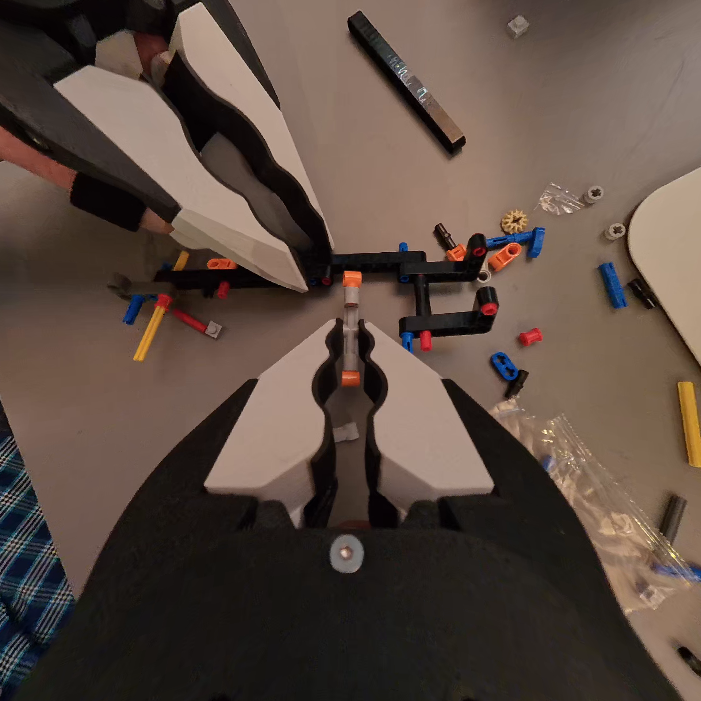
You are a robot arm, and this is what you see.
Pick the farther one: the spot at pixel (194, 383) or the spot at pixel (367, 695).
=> spot at pixel (194, 383)
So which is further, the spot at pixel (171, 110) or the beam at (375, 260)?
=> beam at (375, 260)
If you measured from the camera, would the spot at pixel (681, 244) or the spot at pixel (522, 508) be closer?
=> spot at pixel (522, 508)
